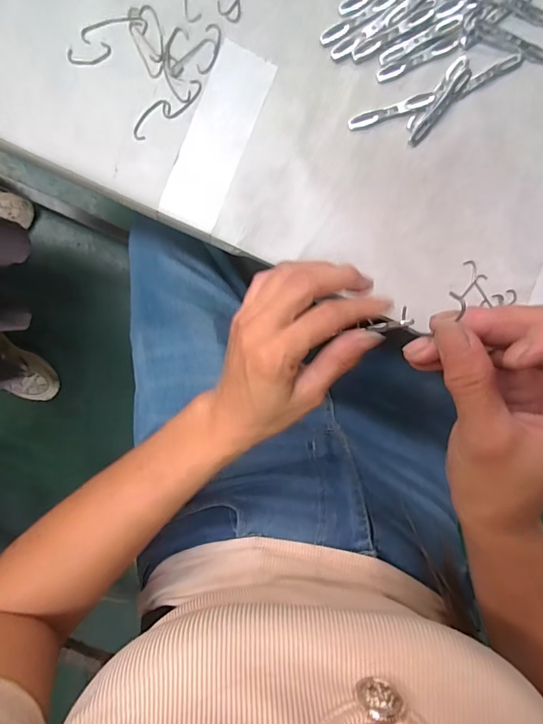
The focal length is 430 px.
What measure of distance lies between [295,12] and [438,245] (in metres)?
0.211

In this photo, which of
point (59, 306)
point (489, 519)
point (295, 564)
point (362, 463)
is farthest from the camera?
point (59, 306)

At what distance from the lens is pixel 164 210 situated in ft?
1.127

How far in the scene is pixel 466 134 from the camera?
34.3 centimetres

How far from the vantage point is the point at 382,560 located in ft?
1.055

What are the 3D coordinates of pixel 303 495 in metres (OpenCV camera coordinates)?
(0.026, 0.108, 0.350)

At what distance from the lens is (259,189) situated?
0.341 meters

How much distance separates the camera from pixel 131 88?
332mm

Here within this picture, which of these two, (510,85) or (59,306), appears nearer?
(510,85)

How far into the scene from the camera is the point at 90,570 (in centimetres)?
27.4

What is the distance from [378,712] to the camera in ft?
0.561

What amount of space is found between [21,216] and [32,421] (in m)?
0.516

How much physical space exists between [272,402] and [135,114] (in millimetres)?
254

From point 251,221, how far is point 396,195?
117mm

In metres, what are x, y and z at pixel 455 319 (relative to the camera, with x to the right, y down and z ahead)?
(0.078, -0.018, 0.182)

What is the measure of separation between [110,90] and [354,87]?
18.9cm

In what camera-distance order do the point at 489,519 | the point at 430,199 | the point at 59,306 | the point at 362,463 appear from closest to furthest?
the point at 489,519
the point at 430,199
the point at 362,463
the point at 59,306

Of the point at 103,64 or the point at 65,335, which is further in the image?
the point at 65,335

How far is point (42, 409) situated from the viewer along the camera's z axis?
1.126 meters

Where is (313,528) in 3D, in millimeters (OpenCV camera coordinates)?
(32, 128, 331)

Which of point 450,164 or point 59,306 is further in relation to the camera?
point 59,306

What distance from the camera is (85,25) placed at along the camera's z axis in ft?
1.070

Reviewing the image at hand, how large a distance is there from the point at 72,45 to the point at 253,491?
376 millimetres
